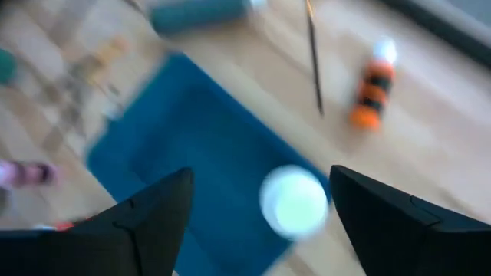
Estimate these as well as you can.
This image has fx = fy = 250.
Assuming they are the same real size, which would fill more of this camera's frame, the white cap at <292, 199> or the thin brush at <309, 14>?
The white cap
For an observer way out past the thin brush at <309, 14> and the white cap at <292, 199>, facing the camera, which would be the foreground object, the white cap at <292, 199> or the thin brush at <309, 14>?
The thin brush
